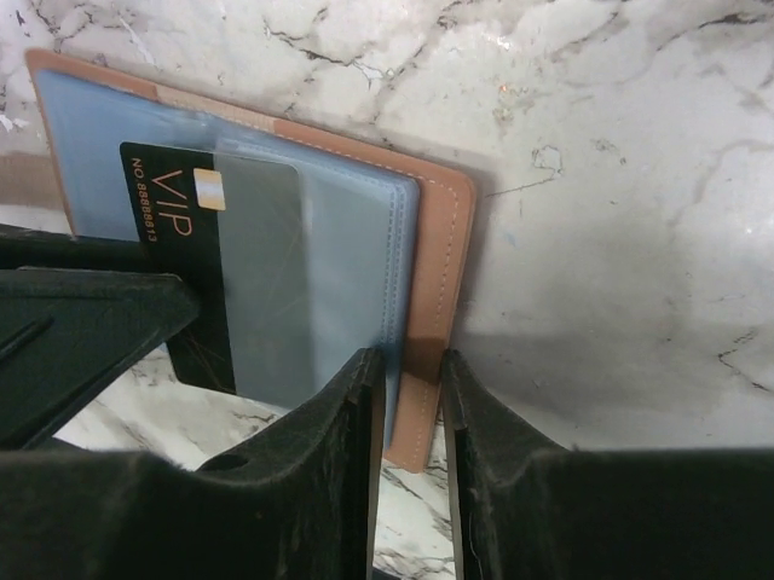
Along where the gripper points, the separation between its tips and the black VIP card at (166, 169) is 1.4 inches.
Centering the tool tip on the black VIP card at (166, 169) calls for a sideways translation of 2.6 inches left.
